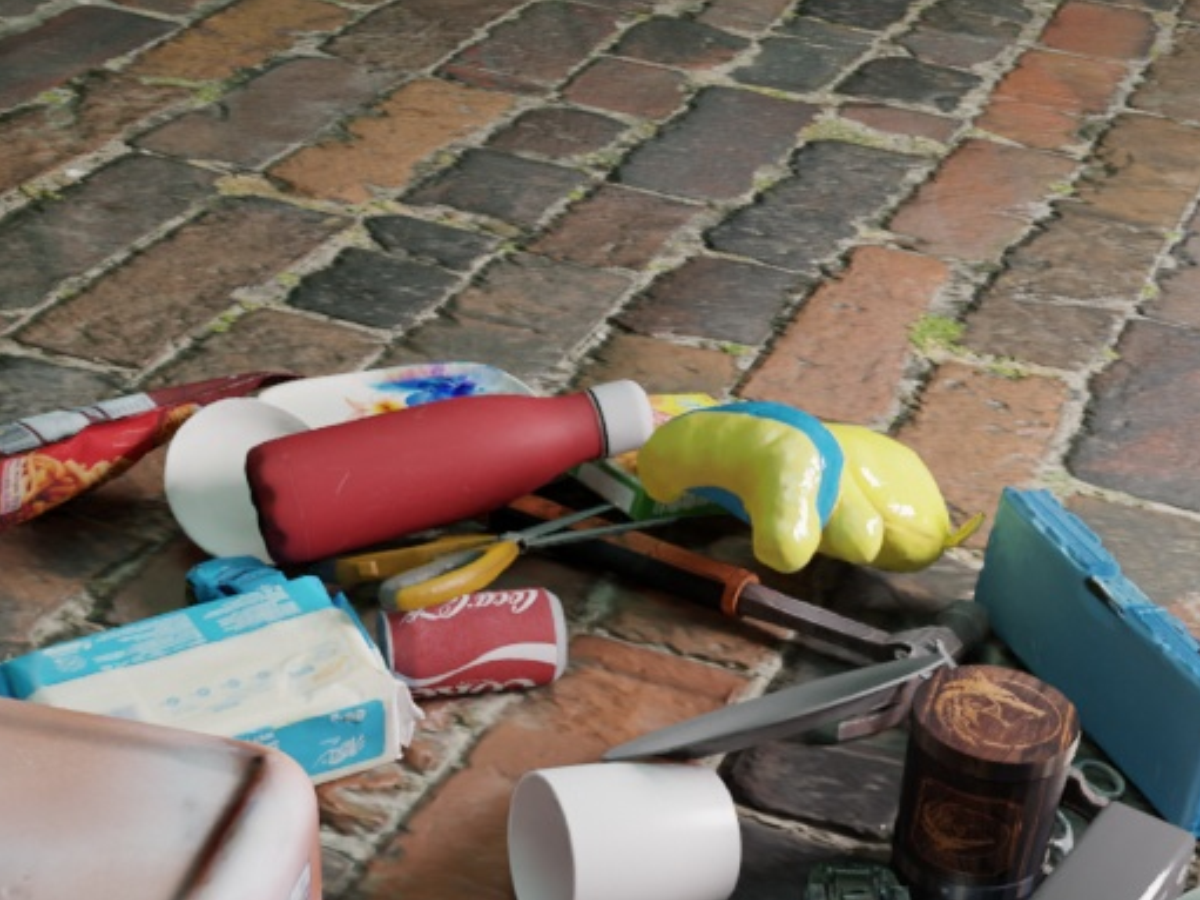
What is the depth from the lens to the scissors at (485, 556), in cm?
120.0
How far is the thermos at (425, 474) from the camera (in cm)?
126.2
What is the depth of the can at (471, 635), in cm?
117.4
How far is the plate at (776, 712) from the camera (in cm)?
107.6
